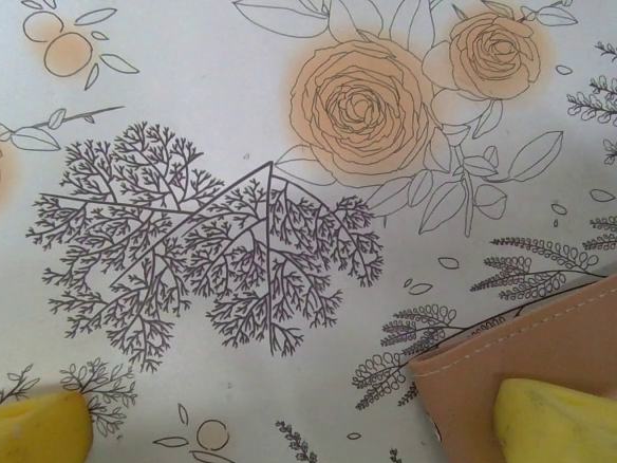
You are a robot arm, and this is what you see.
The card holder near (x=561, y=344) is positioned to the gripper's right.
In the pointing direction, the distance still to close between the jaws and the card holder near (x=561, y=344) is 0.3in.
